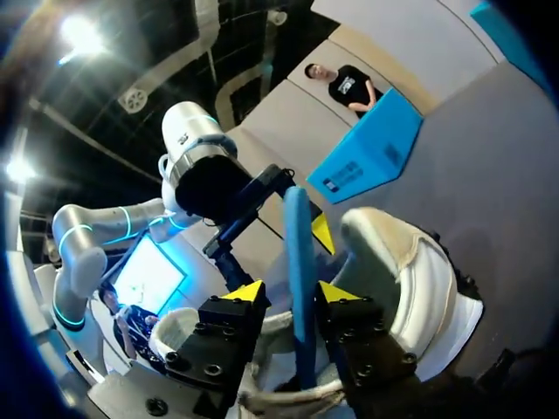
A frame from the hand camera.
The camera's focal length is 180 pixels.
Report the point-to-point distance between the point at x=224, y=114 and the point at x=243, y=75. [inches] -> They're about 50 inches apart.
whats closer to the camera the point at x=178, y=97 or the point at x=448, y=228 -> The nearer one is the point at x=448, y=228.
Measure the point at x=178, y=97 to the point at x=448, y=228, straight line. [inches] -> approx 193 inches
